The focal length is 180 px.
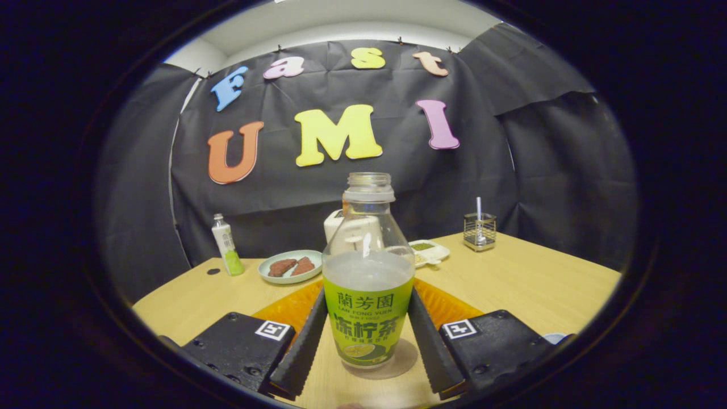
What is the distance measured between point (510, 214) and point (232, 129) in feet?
4.679

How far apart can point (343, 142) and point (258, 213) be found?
43.7 centimetres

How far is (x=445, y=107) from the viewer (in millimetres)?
687

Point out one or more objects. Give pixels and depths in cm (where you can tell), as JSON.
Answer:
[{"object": "white vessel", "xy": [347, 230], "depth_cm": 11.1}, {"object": "white dish", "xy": [429, 251], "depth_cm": 46.2}, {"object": "orange mat", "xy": [289, 309], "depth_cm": 8.7}, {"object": "wire holder", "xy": [479, 230]}, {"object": "round brownish disc", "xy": [405, 361]}, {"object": "uncapped clear bottle", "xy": [368, 295]}]

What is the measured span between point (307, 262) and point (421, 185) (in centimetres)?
50.3

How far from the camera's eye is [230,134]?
1.846 feet

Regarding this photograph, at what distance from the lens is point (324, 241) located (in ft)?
2.047

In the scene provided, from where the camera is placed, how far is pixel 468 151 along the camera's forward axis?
0.702 m

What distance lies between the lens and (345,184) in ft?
2.085

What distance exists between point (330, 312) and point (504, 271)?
1.205ft

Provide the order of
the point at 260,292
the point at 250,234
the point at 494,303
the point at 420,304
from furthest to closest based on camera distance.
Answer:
the point at 250,234, the point at 260,292, the point at 494,303, the point at 420,304

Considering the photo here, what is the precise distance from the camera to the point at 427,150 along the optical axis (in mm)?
671

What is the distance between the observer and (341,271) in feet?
0.325

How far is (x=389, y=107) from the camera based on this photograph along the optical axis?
66.1cm

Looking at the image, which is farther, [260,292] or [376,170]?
[376,170]

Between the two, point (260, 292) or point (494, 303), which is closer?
point (494, 303)

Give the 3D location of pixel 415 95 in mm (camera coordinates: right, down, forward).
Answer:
(218, -606, 675)

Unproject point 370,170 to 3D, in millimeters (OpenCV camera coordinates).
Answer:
(5, -157, 647)
